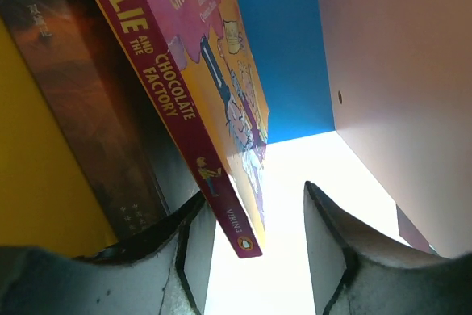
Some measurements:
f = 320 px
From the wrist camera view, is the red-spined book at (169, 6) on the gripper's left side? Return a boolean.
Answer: true
